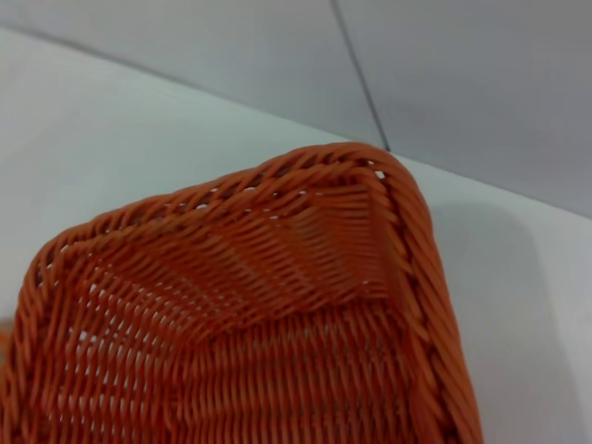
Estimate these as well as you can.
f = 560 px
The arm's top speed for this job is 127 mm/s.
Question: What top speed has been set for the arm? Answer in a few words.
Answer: 127 mm/s

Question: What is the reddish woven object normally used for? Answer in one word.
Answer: Storage

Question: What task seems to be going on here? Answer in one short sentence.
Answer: The camera seems to be moving over an empty container, perhaps to put something in it or pick it up.

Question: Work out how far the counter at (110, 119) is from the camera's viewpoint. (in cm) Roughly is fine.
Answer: 48 centimeters

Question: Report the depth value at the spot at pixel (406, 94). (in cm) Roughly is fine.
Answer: 28 centimeters

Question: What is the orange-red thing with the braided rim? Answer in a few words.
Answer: A woven basket

